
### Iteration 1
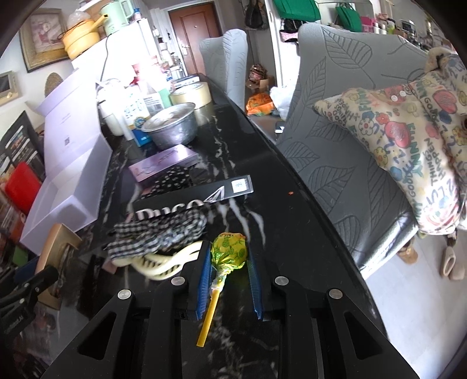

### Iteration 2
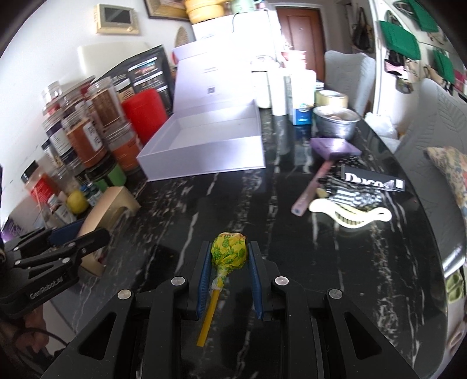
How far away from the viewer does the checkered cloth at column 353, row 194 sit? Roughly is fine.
170 mm.

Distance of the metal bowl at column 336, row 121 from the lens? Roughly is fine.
264 mm.

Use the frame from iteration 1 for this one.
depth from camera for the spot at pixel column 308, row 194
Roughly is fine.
182 mm.

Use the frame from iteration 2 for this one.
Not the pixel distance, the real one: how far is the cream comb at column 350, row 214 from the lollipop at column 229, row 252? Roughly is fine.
155 mm.

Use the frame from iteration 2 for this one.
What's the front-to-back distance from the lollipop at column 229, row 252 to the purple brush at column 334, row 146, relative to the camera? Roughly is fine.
145 mm.

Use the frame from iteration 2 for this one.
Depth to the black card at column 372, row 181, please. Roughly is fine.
182 mm.

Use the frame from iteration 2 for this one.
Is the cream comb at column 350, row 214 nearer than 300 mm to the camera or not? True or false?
True.

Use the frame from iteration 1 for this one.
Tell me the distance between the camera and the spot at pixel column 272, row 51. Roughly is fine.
1419 mm.

